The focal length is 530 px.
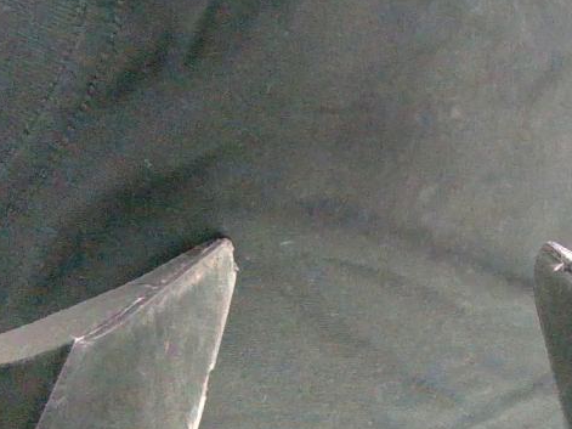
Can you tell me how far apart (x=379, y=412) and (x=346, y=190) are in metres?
0.10

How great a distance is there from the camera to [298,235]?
0.537 feet

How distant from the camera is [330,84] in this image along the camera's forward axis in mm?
149

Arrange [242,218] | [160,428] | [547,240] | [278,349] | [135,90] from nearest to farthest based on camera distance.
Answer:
[160,428]
[135,90]
[242,218]
[278,349]
[547,240]

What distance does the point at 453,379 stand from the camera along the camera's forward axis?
221mm

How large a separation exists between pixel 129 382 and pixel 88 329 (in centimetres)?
1.3

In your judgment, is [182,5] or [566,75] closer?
[182,5]

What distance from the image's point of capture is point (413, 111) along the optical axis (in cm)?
16.4

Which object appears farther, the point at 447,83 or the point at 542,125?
the point at 542,125

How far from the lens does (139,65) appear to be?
0.429 ft

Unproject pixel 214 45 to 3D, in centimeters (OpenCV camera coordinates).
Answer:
(-1.8, -4.3, 13.5)

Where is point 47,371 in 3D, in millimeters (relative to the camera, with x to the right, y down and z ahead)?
(-31, 21, 77)

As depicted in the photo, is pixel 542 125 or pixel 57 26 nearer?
pixel 57 26

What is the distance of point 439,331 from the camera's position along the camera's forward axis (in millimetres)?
206

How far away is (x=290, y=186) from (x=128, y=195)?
0.143 feet

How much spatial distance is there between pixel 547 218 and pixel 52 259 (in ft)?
0.60

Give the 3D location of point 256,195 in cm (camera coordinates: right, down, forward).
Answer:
(-0.8, -0.6, 15.4)

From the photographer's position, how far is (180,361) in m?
0.12

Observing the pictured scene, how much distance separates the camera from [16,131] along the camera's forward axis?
0.13 m

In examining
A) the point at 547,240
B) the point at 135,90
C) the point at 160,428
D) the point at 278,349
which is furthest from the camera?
the point at 547,240

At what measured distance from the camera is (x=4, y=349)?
82mm

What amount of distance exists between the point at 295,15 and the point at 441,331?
0.14 m

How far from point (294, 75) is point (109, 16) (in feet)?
0.15
